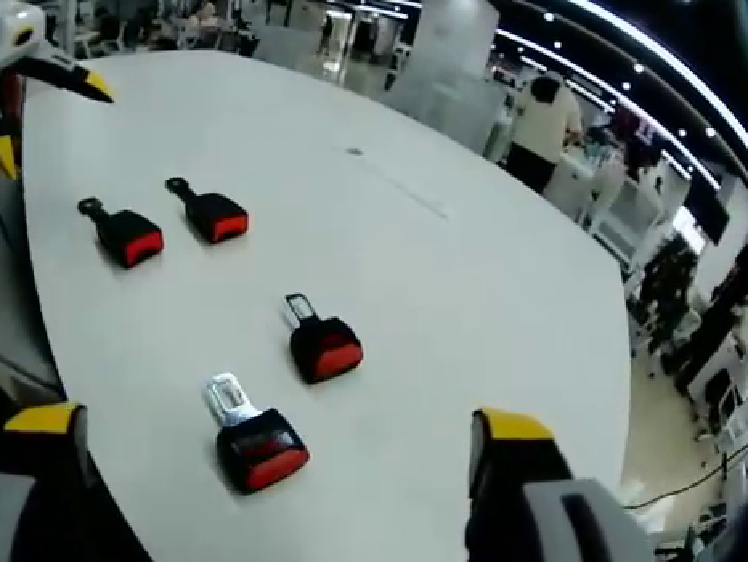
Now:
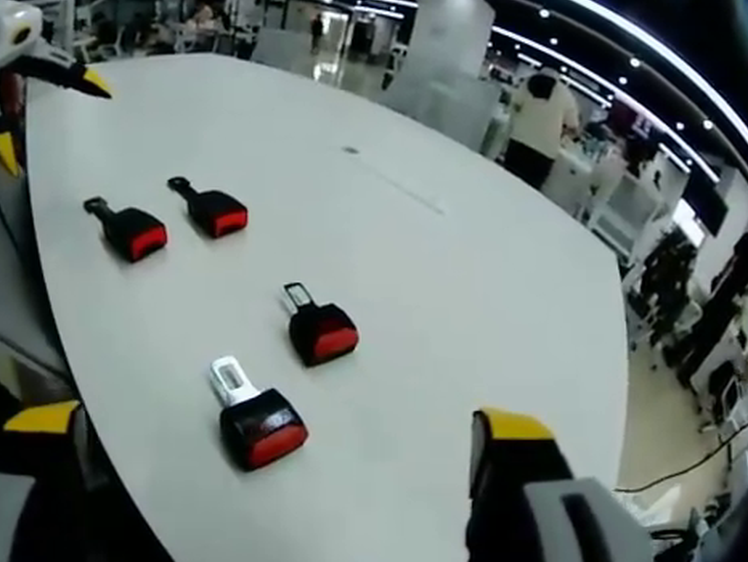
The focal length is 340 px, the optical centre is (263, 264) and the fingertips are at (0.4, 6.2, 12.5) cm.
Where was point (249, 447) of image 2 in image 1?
[247, 470]
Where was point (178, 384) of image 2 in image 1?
[175, 400]
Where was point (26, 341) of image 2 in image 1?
[15, 353]
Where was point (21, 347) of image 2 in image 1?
[9, 360]
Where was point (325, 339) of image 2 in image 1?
[328, 355]
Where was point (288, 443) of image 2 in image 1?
[287, 467]
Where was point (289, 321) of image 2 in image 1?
[291, 335]
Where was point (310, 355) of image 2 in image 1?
[312, 372]
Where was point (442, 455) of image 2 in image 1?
[442, 469]
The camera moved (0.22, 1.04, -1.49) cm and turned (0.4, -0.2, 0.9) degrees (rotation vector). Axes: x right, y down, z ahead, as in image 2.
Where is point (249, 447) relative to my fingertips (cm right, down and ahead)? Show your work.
In image 1: (247, 470)
Lens distortion: too large to triangulate
Depth by eye ≈ 19.5 cm
Right of the camera ≈ -0.9 cm
Down from the camera ≈ 11.7 cm
Offset = (right, down, depth) - fingertips = (-0.9, 11.7, 19.5) - (0.4, 6.2, 12.5) = (-1.3, 5.5, 7.0) cm
Between the fingers? no
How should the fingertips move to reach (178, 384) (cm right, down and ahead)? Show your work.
In image 1: (175, 400)
Lens distortion: too large to triangulate
Depth by eye ≈ 24.7 cm
Right of the camera ≈ -6.5 cm
Down from the camera ≈ 9.4 cm
Offset = (right, down, depth) - fingertips = (-6.5, 9.4, 24.7) - (0.4, 6.2, 12.5) = (-6.9, 3.2, 12.2) cm
Between the fingers? no
